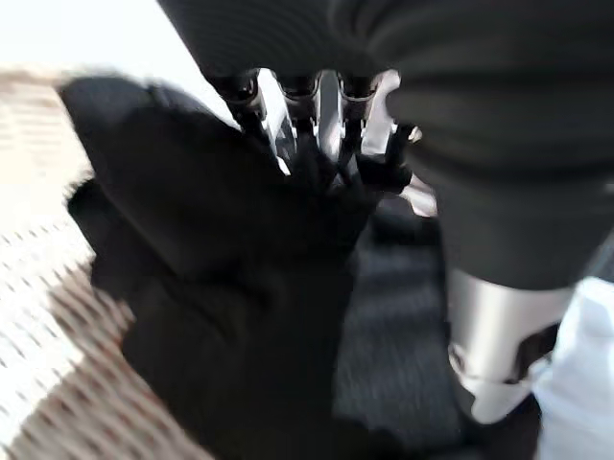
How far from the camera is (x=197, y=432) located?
0.103m

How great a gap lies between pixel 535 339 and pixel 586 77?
56 mm

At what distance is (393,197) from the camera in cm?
14.1

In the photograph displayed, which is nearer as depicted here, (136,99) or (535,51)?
(535,51)

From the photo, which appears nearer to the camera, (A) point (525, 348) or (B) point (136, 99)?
(A) point (525, 348)

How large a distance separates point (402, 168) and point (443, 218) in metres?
0.093

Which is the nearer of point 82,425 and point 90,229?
point 82,425

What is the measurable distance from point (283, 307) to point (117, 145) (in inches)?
3.88

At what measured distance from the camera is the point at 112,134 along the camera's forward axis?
12.9 cm

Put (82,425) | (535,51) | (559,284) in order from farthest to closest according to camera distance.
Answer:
(82,425) → (559,284) → (535,51)

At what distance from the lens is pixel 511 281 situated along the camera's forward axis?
62 mm

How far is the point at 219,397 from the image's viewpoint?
0.106 m

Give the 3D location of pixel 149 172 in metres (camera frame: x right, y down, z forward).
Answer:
(-0.069, -0.031, 0.125)

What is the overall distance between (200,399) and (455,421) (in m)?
0.089

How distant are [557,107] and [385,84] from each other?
3.84 inches

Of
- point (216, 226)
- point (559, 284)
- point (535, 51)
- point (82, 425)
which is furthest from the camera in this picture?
point (216, 226)

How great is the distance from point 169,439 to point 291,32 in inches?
4.76

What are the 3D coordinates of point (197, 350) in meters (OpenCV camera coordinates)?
(-0.044, 0.039, 0.112)

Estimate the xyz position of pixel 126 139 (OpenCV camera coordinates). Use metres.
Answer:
(-0.080, -0.046, 0.129)

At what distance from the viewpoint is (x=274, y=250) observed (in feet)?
0.409

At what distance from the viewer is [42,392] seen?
8.8cm

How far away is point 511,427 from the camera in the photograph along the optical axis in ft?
0.350

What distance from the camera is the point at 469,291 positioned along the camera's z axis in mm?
71
